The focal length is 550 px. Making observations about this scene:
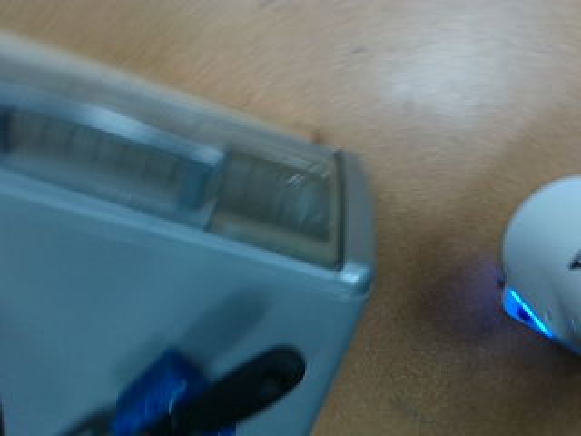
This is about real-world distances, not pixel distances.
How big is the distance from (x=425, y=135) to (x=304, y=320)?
27.7 cm

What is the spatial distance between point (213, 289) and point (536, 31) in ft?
1.242

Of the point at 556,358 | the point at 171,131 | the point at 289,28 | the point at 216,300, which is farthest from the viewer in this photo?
the point at 556,358

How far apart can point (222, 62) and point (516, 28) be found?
263 mm

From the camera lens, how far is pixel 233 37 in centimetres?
49.7

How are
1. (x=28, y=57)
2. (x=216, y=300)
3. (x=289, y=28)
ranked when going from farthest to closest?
1. (x=289, y=28)
2. (x=28, y=57)
3. (x=216, y=300)

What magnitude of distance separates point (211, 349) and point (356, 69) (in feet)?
0.981

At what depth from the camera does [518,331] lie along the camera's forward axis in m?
0.591

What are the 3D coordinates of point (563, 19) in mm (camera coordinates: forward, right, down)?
(491, 232, -174)

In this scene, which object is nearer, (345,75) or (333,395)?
(345,75)

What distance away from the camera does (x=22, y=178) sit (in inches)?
11.44

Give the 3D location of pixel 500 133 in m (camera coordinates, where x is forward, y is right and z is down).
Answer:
(0.524, 0.188, -0.078)

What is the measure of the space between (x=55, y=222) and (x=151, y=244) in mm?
51

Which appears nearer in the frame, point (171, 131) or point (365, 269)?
point (171, 131)

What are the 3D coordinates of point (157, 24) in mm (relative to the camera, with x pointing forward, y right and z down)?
(494, -126, -170)

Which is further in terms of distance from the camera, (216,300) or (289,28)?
(289,28)

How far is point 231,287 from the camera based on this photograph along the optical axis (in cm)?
30.6

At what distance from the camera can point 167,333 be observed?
315 mm

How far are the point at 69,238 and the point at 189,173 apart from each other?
7.6 centimetres

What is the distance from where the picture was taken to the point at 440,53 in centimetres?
50.1

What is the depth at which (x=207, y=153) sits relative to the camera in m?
0.272

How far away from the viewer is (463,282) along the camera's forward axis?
1.883ft

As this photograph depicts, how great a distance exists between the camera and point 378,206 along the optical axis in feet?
1.798
